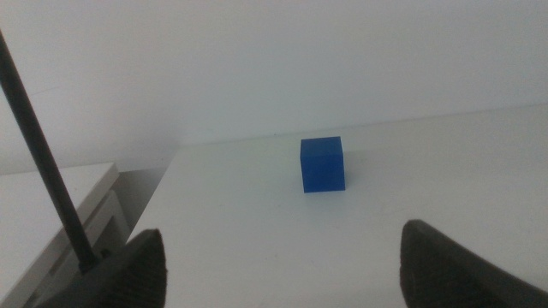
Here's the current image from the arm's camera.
Operator: Please work out how wide the blue cube @ 323,164 is. Report lengths in cm. Reply in plain English.
Robot: Roughly 4.9 cm.
Operator: Give me the range from the camera to the blue cube @ 323,164. Report lengths in cm. Reply in plain English.
Robot: Roughly 45.6 cm from the viewpoint.
Operator: Find the depth of the thin dark rod @ 43,146. Report lengths in cm. Reply in plain English.
Robot: It's 42.1 cm away.
